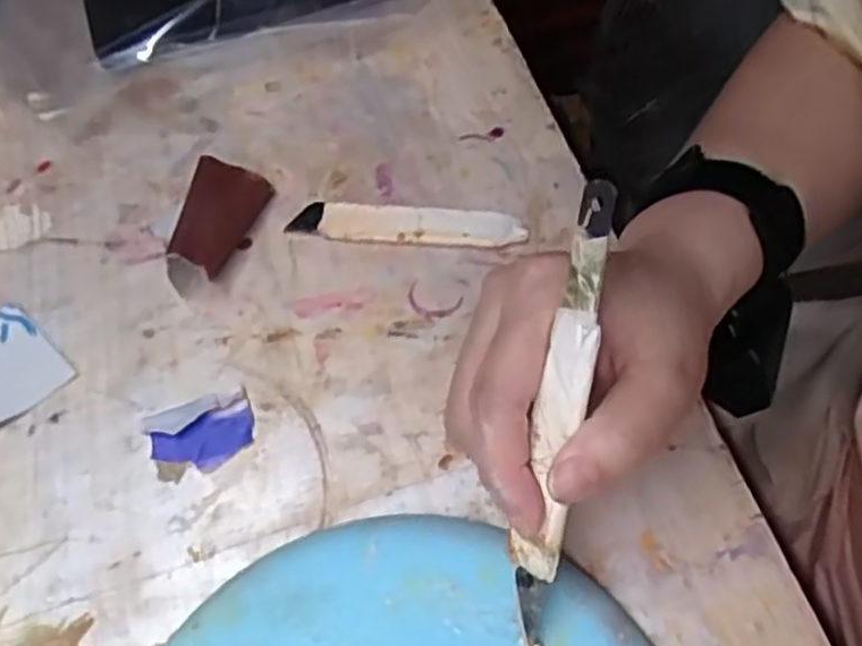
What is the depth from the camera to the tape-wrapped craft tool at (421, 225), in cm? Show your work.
Edge pixels: (293, 218), (527, 232)
Real size across the line of sight ≈ 10.4 cm
Apparent size = √((527 − 293)² + (232 − 218)²) = 234 px
Focal length ≈ 790 px
Depth = focal length × real size ÷ apparent size = 790 × 10.4 ÷ 234 = 35.1 cm
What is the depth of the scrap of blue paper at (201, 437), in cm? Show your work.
Edge pixels: (151, 457), (253, 415)
Real size across the line of sight ≈ 4.2 cm
Apparent size = √((253 − 151)² + (457 − 415)²) = 110 px
Depth = focal length × real size ÷ apparent size = 790 × 4.2 ÷ 110 = 30.2 cm
